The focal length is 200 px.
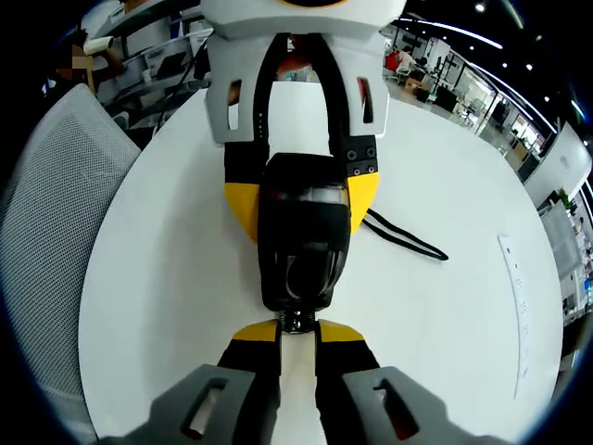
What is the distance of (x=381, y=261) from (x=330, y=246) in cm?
9.6

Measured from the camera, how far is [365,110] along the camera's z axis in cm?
8.9

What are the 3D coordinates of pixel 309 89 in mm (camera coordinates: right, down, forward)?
(23, -314, 357)

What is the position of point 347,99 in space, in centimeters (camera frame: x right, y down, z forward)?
(2.5, -6.6, 8.2)

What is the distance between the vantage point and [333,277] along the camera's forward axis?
9.0 cm

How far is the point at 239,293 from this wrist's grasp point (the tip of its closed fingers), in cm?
5.1

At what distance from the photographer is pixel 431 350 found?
0.115 metres

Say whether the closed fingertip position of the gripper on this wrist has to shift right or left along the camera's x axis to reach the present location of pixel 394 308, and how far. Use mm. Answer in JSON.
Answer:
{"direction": "right", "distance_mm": 72}

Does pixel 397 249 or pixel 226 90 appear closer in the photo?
pixel 226 90

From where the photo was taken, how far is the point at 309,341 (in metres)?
0.120

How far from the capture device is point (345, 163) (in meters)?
0.098

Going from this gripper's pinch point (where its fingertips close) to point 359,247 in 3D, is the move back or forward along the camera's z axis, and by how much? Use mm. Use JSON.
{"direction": "forward", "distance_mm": 36}

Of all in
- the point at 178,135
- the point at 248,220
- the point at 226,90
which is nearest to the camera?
the point at 226,90

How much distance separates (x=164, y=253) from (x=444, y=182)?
14.15 inches

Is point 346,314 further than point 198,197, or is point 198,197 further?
point 198,197

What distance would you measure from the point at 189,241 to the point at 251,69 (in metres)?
0.140

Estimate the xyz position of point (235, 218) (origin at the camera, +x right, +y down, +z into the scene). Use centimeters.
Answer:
(-5.6, -1.0, 16.7)

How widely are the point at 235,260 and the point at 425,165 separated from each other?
11.36 inches

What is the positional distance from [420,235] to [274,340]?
17.2cm

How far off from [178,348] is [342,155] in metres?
0.171

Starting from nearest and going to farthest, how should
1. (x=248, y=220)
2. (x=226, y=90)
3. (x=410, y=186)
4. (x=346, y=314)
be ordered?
(x=226, y=90) → (x=248, y=220) → (x=346, y=314) → (x=410, y=186)

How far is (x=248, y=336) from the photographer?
82mm

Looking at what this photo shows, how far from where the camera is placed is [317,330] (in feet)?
0.307

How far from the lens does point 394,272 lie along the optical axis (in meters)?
0.152

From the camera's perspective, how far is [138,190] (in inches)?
6.95

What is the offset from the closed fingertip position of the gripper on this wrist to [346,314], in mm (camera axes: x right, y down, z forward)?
(31, 1, 7)
